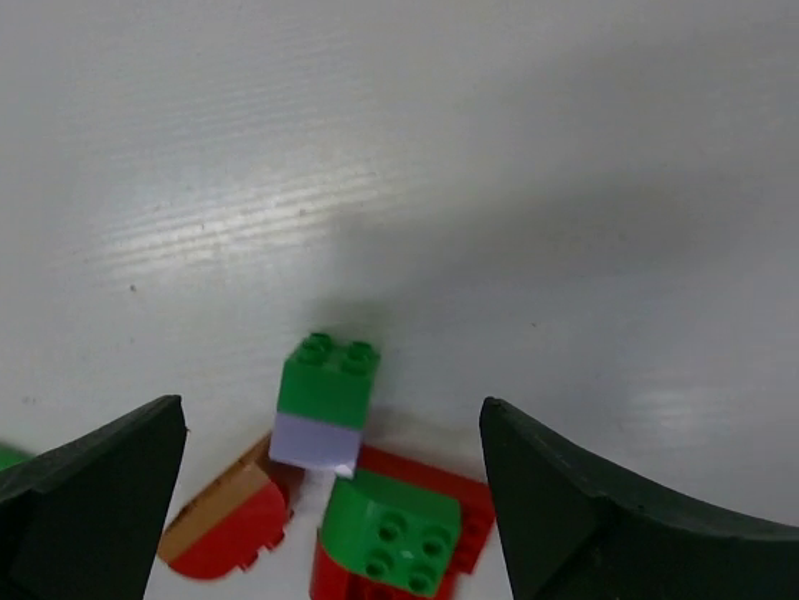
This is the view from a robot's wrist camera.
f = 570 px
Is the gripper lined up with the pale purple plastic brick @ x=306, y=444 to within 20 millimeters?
Nope
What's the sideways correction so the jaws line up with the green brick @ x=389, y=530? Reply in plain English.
For the green brick @ x=389, y=530: 19 millimeters to the right.
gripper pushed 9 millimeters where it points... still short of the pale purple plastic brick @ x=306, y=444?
Yep
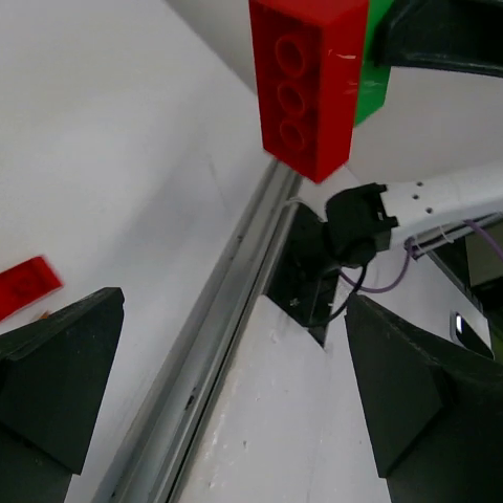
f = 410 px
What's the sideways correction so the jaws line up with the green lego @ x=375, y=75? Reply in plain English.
For the green lego @ x=375, y=75: 50 millimeters to the right.
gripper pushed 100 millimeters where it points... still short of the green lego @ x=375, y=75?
Nope
